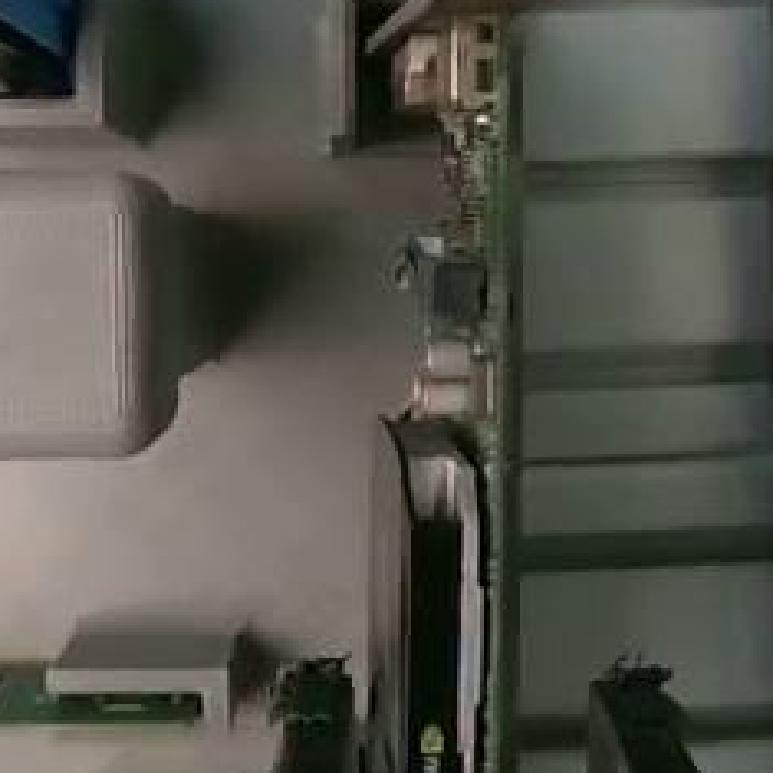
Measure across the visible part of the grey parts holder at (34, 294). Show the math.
Physical size ≈ 2.8 cm
Edges: (42, 172), (42, 455)
Size in the image = 455 − 172 = 283 px
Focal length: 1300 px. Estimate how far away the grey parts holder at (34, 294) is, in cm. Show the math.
Distance = focal length × physical size ÷ size in the image = 1300 × 2.8 ÷ 283 = 12.9 cm
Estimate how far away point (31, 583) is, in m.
0.27
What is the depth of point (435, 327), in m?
0.20
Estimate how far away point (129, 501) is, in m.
0.27
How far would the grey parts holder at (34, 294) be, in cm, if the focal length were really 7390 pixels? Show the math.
Distance = focal length × physical size ÷ size in the image = 7390 × 2.8 ÷ 283 = 73.1 cm
